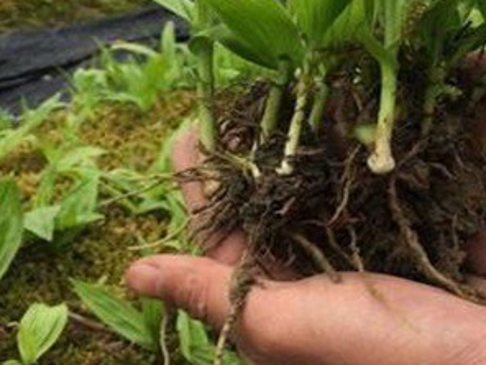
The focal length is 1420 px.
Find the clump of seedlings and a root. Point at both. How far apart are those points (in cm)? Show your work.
Clump of seedlings: at (406, 25), depth ≈ 54.8 cm
Root: at (417, 247), depth ≈ 55.5 cm
Difference across the image ≈ 8.7 cm
Depth difference = 55.5 - 54.8 = 0.7 cm
Total distance = √(difference across the image² + depth difference²) = √(8.7² + 0.7²) = 8.7 cm
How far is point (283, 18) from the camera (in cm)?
53.7
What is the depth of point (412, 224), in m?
0.568
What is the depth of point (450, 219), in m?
0.571
